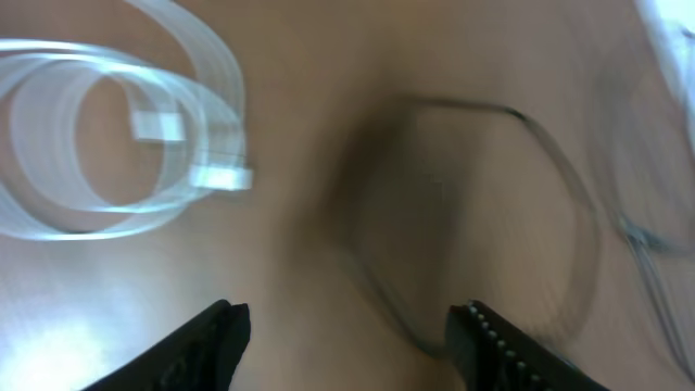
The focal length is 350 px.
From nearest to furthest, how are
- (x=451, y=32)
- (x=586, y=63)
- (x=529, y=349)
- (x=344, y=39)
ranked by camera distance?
(x=529, y=349)
(x=344, y=39)
(x=451, y=32)
(x=586, y=63)

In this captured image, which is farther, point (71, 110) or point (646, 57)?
point (646, 57)

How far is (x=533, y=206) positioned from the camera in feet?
1.029

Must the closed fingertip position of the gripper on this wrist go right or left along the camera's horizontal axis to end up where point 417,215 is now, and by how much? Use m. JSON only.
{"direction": "right", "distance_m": 0.052}

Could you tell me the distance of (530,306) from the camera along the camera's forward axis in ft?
0.985

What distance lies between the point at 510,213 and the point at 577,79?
0.168 meters

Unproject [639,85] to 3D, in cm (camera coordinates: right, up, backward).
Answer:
(32.2, 12.3, -38.9)

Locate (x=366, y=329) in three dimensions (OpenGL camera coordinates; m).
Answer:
(0.011, -0.093, -0.245)

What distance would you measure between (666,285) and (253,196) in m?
0.432

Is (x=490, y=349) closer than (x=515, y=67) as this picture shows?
Yes

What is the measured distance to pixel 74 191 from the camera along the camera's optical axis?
0.194 meters

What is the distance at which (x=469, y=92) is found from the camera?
0.988ft

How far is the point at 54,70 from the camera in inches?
7.73

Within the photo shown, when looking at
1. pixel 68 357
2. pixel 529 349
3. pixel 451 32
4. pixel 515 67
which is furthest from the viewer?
pixel 515 67

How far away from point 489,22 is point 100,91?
31.0 centimetres

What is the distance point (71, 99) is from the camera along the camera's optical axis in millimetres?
198

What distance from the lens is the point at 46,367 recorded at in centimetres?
18.1

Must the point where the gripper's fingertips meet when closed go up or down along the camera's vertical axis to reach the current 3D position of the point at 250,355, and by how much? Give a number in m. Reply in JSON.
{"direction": "down", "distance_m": 0.065}

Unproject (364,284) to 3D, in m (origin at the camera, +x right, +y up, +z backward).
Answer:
(0.010, -0.062, -0.249)

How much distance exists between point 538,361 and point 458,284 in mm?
219

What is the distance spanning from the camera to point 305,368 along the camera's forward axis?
22.8cm

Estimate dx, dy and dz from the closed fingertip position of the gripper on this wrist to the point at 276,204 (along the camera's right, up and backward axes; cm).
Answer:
(-4.8, 2.8, -13.7)

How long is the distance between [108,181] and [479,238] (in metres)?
0.263

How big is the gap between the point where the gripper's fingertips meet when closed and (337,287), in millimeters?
149

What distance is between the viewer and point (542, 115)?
1.081 ft

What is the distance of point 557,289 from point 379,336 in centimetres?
17.8

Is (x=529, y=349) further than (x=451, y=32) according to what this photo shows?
No
